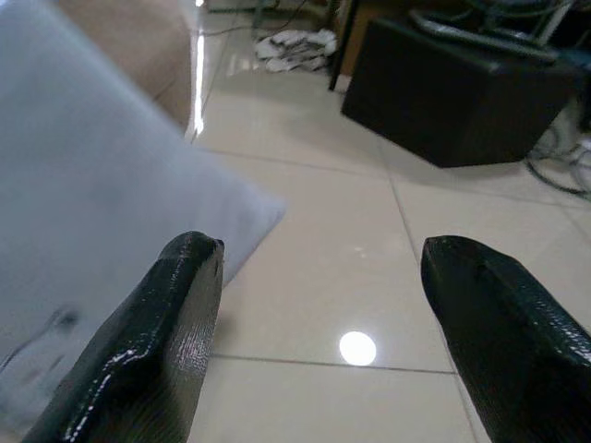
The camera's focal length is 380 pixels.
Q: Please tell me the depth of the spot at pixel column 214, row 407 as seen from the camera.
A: 52.4 centimeters
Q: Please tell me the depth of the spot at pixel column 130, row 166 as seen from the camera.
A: 25.2 centimeters
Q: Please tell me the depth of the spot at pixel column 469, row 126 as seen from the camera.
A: 99.7 centimeters
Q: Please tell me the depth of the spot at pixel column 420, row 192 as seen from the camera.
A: 99.0 centimeters
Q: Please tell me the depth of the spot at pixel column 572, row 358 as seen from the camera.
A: 5.8 centimeters
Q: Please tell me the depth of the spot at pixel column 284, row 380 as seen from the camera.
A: 57.3 centimeters
